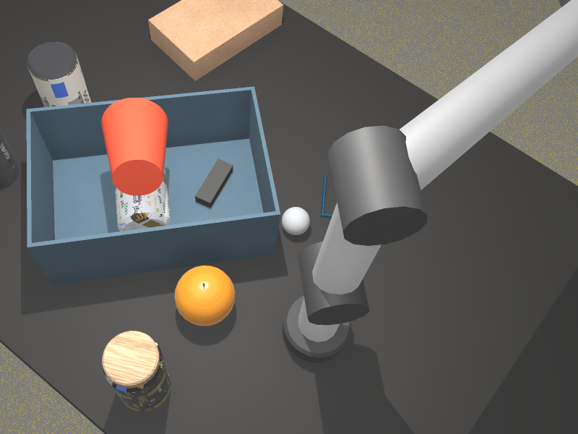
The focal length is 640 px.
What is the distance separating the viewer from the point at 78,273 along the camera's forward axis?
2.724 ft

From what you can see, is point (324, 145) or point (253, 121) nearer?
point (253, 121)

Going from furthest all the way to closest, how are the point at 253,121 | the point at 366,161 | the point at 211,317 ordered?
1. the point at 253,121
2. the point at 211,317
3. the point at 366,161

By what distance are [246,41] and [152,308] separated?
471mm

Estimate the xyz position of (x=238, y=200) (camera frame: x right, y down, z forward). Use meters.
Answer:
(-0.073, -0.024, 0.927)

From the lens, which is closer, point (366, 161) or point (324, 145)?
point (366, 161)

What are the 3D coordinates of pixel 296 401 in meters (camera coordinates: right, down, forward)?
(0.010, 0.232, 0.804)

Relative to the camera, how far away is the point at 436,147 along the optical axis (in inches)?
20.51

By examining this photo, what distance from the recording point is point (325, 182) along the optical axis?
0.951 meters

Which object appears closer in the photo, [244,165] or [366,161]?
[366,161]

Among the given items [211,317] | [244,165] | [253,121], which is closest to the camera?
[211,317]

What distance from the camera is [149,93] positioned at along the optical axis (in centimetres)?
100.6

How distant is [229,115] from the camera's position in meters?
0.917

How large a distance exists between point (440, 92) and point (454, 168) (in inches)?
37.85

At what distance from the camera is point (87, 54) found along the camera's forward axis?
103.2 centimetres

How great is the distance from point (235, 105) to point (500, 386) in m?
0.520

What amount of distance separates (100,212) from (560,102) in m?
1.504

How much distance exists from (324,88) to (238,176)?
0.718 feet

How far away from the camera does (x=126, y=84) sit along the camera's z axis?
1010 mm

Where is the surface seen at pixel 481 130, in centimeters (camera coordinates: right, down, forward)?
(16.8, -7.5, 55.7)

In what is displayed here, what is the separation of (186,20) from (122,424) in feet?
2.024

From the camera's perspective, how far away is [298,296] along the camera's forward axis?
0.836 m

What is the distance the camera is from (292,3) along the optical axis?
199.8 centimetres
